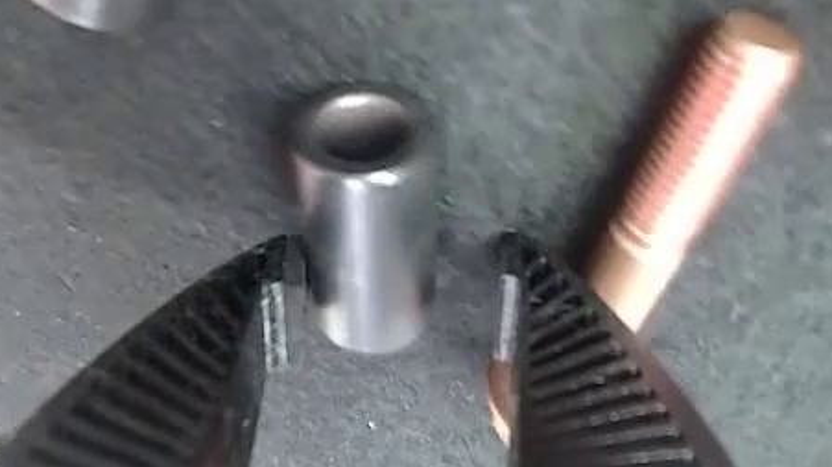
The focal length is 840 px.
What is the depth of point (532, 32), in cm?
10.6
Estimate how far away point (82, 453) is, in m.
0.088
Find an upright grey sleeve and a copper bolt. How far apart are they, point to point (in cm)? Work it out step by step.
Upright grey sleeve: pixel (362, 211), depth ≈ 11.4 cm
Copper bolt: pixel (690, 165), depth ≈ 10.8 cm
Offset across the image ≈ 4.2 cm
Depth offset = 11.4 − 10.8 = 0.6 cm
Distance = √(offset across the image² + depth offset²) = √(4.2² + 0.6²) = 4.2 cm
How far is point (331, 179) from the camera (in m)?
0.112
